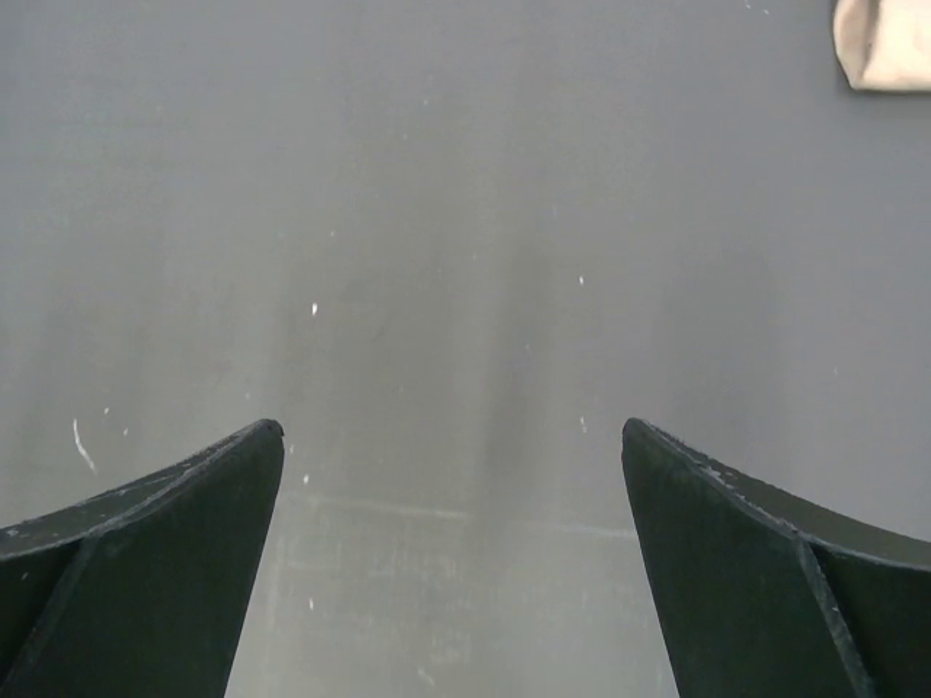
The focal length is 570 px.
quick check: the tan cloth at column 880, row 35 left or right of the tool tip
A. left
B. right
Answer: B
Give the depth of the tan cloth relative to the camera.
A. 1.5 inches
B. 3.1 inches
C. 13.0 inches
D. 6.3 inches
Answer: C
